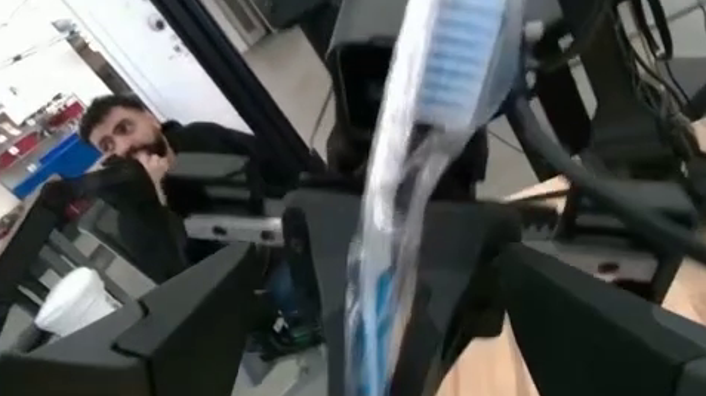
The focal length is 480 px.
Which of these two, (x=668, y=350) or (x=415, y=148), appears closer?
(x=668, y=350)

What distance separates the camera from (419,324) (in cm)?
13.5

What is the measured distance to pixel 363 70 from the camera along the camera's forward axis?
0.539 ft

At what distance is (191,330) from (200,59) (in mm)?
507

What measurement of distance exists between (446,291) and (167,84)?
4.29 meters

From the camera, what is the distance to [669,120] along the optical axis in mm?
541

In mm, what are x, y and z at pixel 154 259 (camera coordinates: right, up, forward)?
(-512, -158, 1224)

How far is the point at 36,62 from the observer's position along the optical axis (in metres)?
4.24

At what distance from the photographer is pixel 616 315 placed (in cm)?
7.2

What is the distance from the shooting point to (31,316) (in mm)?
3003

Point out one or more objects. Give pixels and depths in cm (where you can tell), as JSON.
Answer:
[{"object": "seated person", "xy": [133, 147]}, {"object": "toothbrush", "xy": [461, 14], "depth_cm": 8.1}]

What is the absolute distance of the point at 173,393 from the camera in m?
0.07

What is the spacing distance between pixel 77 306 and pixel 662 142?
288.2 cm

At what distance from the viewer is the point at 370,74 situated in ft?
0.54

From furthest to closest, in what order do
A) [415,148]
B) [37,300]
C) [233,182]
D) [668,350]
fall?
[37,300], [233,182], [415,148], [668,350]

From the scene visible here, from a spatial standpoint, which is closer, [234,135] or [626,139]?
[626,139]

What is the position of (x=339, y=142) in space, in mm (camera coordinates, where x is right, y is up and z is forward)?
(-5, 22, 189)

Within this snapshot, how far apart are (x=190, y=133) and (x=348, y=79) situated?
1.34 meters
